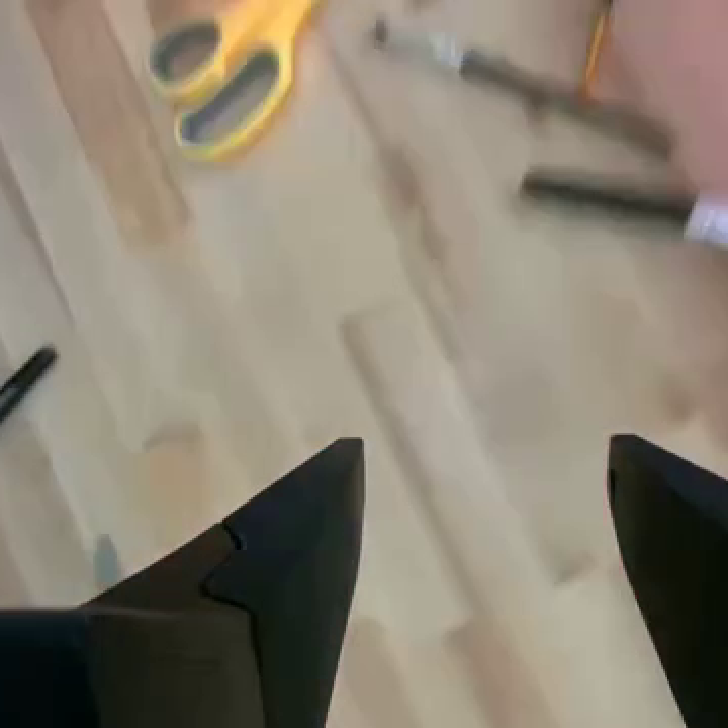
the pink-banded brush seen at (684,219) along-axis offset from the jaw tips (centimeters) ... 19.2
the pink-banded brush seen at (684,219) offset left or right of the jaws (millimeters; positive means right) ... 96
